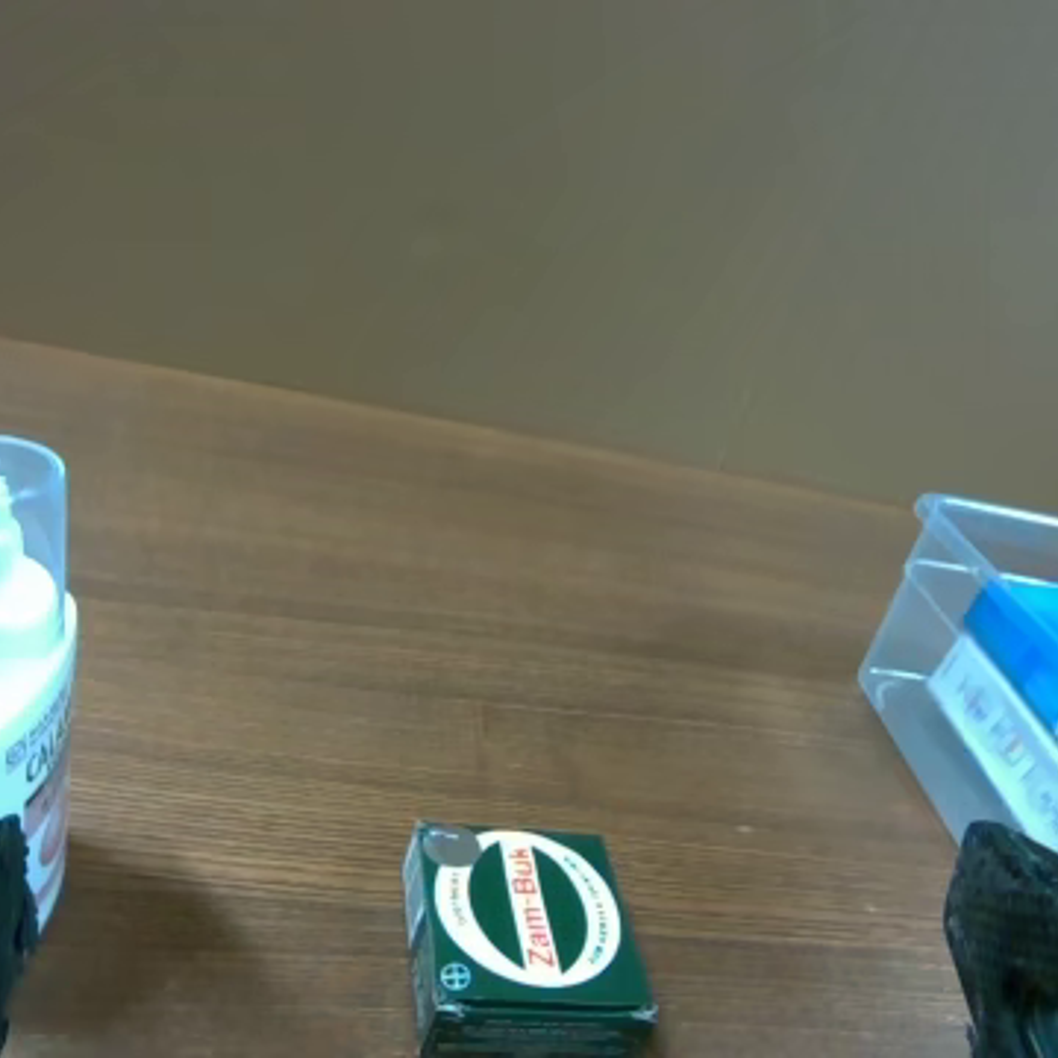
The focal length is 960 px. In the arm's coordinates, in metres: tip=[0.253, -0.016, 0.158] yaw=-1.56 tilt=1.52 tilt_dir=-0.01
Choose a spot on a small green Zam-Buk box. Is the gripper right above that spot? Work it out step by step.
Small green Zam-Buk box: pixel (530, 936)
Spot straight below the gripper: below the picture
Error right in the picture ≈ 0.046 m
Error up in the picture ≈ 0.108 m
Picture right, in the arm's axes = (cos(yaw), sin(yaw)) = (cos(-1.56), sin(-1.56)) = (0.011, -1.000)
Picture up, in the arm's axes = (-sin(yaw), cos(yaw)) = (1.000, 0.011)
Move = error right × picture right + error up × picture up = 0.046 × (0.011, -1.000) + 0.108 × (1.000, 0.011) = (0.109, -0.045) m
Target = tip + move = (0.253, -0.016) + (0.109, -0.045) = (0.362, -0.061) m
Distance to move = √(0.109² + (-0.045)²) = 0.118 m
Lined up (within 0.02 m)? 0.118 ≥ 0.02, so no
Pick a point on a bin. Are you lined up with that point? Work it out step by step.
Bin: pixel (936, 633)
Spot straight below the gripper: below the picture
Error right in the picture ≈ 0.230 m
Error up in the picture ≈ 0.278 m
Picture right, in the arm's axes = (cos(yaw), sin(yaw)) = (cos(-1.56), sin(-1.56)) = (0.011, -1.000)
Picture up, in the arm's axes = (-sin(yaw), cos(yaw)) = (1.000, 0.011)
Move = error right × picture right + error up × picture up = 0.230 × (0.011, -1.000) + 0.278 × (1.000, 0.011) = (0.281, -0.227) m
Target = tip + move = (0.253, -0.016) + (0.281, -0.227) = (0.534, -0.243) m
Distance to move = √(0.281² + (-0.227)²) = 0.361 m
Lined up (within 0.02 m)? 0.361 ≥ 0.02, so no
